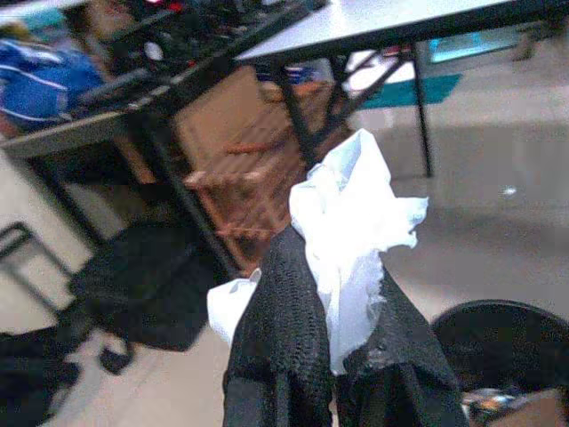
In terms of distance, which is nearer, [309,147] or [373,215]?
[373,215]

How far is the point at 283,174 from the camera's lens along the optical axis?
3.028 ft

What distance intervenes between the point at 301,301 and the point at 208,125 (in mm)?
1080

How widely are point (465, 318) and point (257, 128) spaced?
2.529 ft

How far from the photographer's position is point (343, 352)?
0.06 m

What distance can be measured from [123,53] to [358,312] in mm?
1238

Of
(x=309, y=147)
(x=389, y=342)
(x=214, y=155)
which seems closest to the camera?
(x=389, y=342)

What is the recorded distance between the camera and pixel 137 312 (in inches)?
39.32

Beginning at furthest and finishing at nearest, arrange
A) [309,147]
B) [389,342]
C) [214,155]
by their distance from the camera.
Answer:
[214,155] → [309,147] → [389,342]

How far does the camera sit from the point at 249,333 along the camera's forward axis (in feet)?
0.21

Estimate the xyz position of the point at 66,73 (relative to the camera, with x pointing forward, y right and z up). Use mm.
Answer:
(994, -622, 397)

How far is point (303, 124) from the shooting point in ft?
2.68

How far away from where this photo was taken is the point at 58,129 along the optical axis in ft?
3.29

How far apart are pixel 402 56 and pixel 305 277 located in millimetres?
1229

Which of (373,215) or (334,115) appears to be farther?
(334,115)

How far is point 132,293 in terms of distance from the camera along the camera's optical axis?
0.99 metres

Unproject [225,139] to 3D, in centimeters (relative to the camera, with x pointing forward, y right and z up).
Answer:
(113.4, -19.8, 23.9)

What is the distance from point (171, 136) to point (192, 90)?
15.5 cm

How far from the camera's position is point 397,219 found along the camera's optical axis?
0.07m

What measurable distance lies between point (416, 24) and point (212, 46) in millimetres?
831

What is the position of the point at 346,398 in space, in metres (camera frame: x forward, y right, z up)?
(0.061, 0.010, -0.031)

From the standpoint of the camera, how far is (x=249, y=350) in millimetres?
63

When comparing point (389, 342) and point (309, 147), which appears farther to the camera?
point (309, 147)
